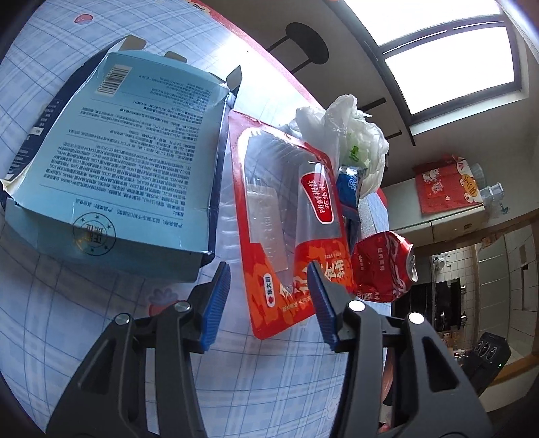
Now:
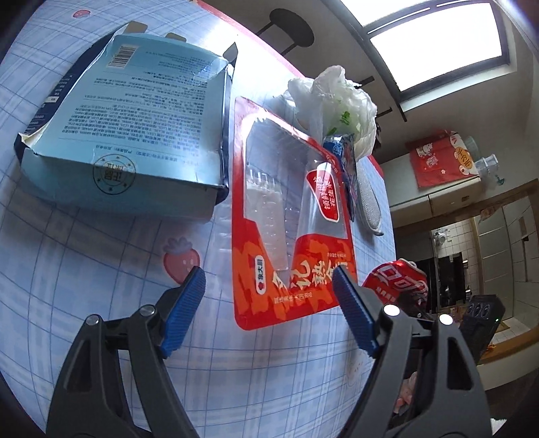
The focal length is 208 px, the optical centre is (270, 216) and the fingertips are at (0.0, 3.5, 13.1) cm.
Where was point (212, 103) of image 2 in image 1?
[205, 145]
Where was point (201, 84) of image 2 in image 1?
[195, 118]
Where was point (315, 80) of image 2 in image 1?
[327, 112]
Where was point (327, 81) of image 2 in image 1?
[339, 112]
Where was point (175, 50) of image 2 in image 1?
[171, 74]
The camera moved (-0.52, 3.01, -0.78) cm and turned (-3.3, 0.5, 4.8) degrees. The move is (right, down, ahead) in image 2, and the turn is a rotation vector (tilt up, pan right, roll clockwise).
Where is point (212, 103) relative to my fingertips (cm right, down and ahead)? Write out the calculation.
In image 1: (205, 145)
Lens distortion: too large to triangulate
Estimated depth: about 12.2 cm
Right of the camera: about -3.9 cm
Down from the camera: about -7.7 cm
From the fingertips = (right, down, depth) - fingertips = (-3.9, -7.7, 12.2) - (0.0, 3.5, 13.1) = (-3.9, -11.2, -0.9) cm
Would closing now pinch that exact spot? no
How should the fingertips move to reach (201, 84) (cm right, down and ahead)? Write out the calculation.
In image 1: (195, 118)
Lens distortion: too large to triangulate
Estimated depth: about 12.2 cm
Right of the camera: about -5.0 cm
Down from the camera: about -9.6 cm
From the fingertips = (right, down, depth) - fingertips = (-5.0, -9.6, 12.2) - (0.0, 3.5, 13.1) = (-5.0, -13.1, -0.9) cm
Would closing now pinch that exact spot? no
